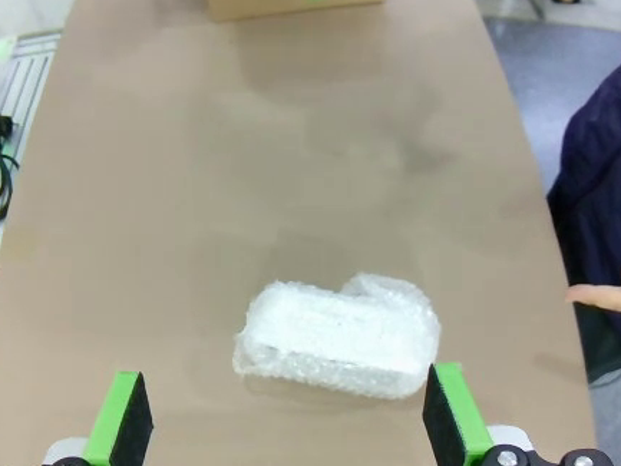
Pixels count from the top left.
Looking at this photo, what's the depth of pixel (253, 32) (meters)?

0.648

Pixel (607, 386) nearer to the lens than pixel (2, 195)? Write 1 for yes and 0 for no.

0

Taking depth into account, what's the distance between pixel (152, 218) and pixel (397, 448) (meters)?

0.325

Check the photo: how much farther is pixel (310, 112) than pixel (397, 448) (meters)?

0.168

How far away from the viewer does pixel (594, 7) sit (meters)?

2.103

Estimate depth: pixel (152, 218). Give it in meters.

0.519

